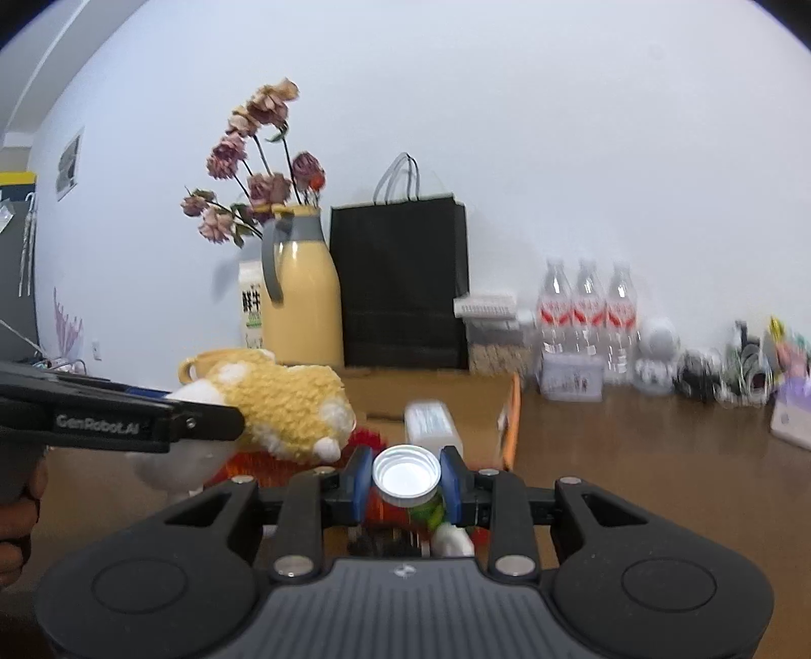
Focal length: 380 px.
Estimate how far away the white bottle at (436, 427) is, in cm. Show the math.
Real size ≈ 4.3 cm
Opposite edges: (404, 429), (455, 427)
Apparent size = √((455 - 404)² + (429 - 427)²) = 51 px
Depth = focal length × real size / apparent size = 380 × 4.3 / 51 = 32.0 cm
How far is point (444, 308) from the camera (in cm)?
62.3
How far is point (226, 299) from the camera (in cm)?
93.9
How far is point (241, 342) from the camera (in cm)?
94.9
